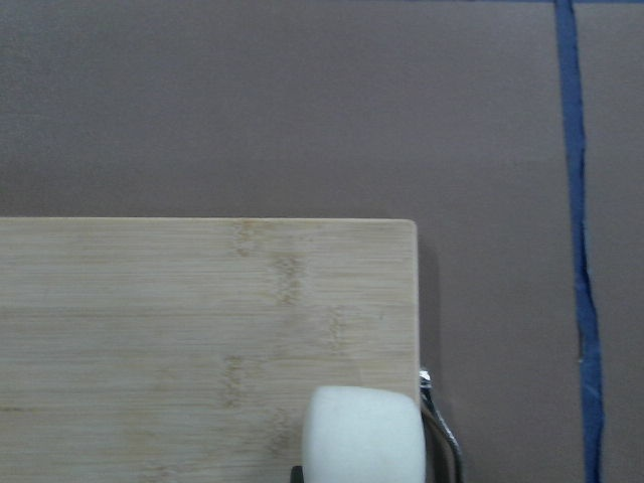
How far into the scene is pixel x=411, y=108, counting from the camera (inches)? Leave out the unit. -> 8.3
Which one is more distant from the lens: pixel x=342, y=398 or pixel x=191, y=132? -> pixel x=191, y=132
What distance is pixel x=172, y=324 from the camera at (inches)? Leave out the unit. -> 7.1
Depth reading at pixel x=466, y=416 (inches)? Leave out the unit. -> 7.6
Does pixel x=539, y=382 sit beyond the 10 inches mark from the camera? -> no
